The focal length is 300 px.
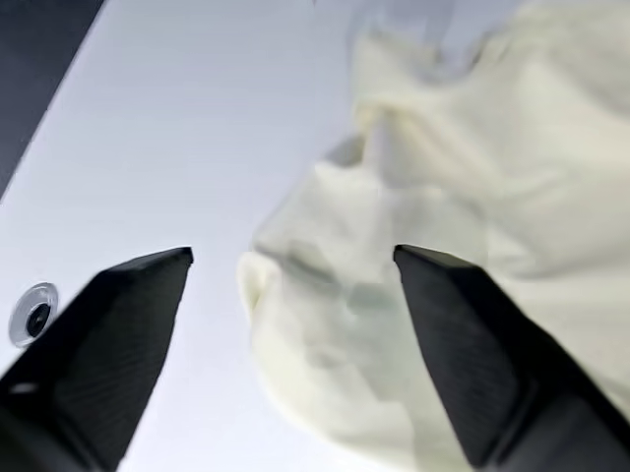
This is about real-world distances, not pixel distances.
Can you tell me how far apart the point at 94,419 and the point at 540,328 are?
0.087 meters

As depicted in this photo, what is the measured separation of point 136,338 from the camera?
0.069m

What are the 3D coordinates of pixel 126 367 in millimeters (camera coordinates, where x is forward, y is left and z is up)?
(65, 42, -25)

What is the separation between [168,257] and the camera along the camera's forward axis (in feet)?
0.289

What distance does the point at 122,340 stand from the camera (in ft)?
0.210

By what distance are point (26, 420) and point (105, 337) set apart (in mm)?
18

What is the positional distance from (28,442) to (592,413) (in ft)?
0.272

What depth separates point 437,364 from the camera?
76 millimetres

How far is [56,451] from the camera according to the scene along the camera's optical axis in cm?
4.8

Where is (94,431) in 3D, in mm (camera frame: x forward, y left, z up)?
(55, 42, -34)

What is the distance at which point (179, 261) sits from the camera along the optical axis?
93 millimetres

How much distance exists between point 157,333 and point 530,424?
83 millimetres

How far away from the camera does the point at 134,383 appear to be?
6.8 cm

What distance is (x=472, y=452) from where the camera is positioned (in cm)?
6.3

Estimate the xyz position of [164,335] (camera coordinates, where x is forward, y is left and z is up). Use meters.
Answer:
(0.082, 0.042, -0.023)

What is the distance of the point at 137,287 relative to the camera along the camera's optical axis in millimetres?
69
